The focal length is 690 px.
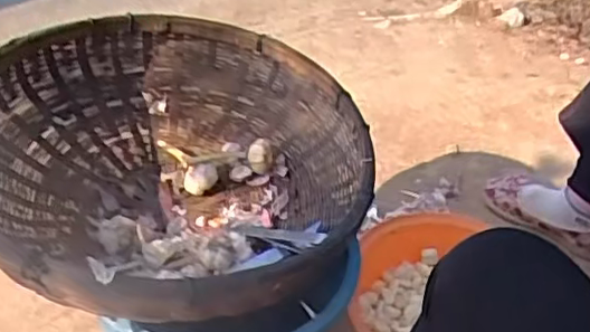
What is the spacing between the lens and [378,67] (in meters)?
1.479

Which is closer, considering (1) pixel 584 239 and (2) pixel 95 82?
(2) pixel 95 82

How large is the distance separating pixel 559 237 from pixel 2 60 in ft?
2.786

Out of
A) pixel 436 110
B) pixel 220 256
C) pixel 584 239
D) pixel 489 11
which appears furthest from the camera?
pixel 489 11

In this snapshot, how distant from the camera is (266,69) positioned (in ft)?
2.758

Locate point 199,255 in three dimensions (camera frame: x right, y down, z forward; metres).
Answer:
(-0.095, 0.089, 0.691)

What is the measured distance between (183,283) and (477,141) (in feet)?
2.823

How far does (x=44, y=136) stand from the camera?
779 mm

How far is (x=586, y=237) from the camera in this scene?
3.512 feet

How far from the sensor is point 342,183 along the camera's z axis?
772 mm

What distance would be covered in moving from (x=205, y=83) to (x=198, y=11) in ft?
3.077

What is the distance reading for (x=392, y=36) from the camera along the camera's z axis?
5.132ft

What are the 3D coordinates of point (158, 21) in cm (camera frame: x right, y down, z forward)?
(-15.6, -16.5, 80.5)

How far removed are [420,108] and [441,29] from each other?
271 mm

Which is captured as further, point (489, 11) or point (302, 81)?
point (489, 11)

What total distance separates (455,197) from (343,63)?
0.474m

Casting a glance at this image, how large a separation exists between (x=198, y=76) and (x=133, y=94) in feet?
0.265

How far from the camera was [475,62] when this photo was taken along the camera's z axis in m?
1.438

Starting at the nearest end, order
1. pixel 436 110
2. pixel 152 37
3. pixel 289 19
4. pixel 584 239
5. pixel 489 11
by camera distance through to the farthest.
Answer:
pixel 152 37 < pixel 584 239 < pixel 436 110 < pixel 489 11 < pixel 289 19

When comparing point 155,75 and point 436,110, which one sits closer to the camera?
point 155,75

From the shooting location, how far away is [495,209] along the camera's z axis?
114.6 centimetres

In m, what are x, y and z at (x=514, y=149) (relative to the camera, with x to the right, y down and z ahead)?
(0.404, -0.031, 1.267)

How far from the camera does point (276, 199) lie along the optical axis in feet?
2.606
